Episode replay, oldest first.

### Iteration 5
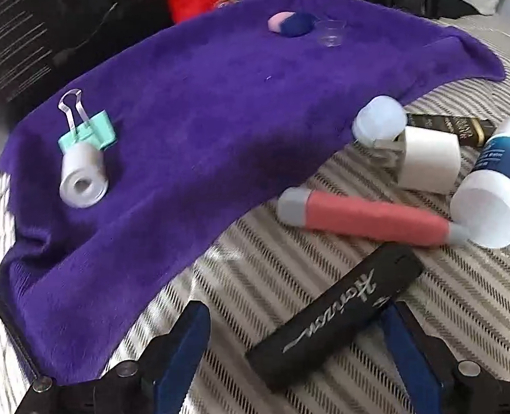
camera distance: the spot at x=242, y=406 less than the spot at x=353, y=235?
yes

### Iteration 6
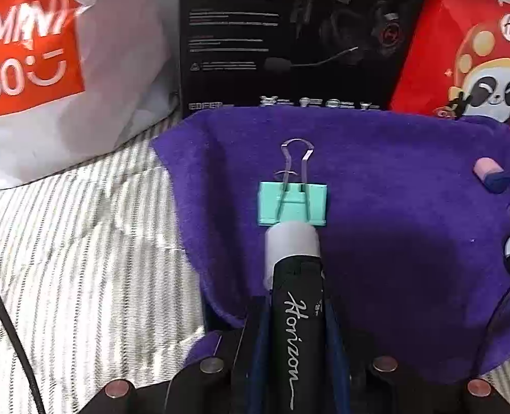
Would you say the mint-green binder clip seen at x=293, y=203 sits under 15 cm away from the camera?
no
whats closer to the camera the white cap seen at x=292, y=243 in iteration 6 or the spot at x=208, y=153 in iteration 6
the white cap seen at x=292, y=243 in iteration 6
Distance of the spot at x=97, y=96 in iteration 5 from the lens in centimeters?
24.4 cm

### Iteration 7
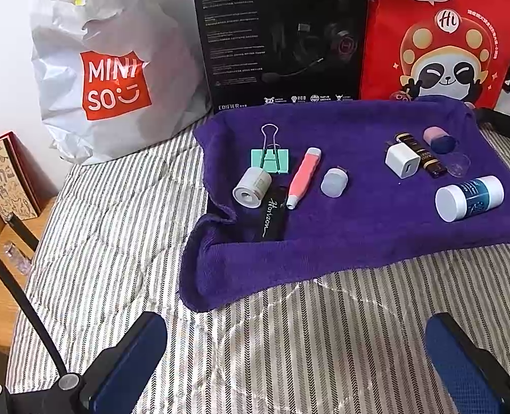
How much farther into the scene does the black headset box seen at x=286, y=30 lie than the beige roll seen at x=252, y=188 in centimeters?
4.6 cm
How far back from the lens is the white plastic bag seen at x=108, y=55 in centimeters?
29.1 cm
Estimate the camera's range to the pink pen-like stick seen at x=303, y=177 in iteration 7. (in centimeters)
31.6 cm
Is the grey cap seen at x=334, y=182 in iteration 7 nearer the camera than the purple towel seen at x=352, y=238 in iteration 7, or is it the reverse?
the purple towel
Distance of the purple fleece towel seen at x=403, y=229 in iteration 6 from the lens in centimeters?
20.0 cm
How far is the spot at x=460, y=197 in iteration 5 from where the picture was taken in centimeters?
11.6 cm
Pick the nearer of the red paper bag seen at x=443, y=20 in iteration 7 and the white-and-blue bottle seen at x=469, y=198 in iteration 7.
the white-and-blue bottle
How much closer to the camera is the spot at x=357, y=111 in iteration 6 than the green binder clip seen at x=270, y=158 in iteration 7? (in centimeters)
9.5 cm
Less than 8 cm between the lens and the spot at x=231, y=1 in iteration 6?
no
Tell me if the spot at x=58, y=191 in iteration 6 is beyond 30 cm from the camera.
no
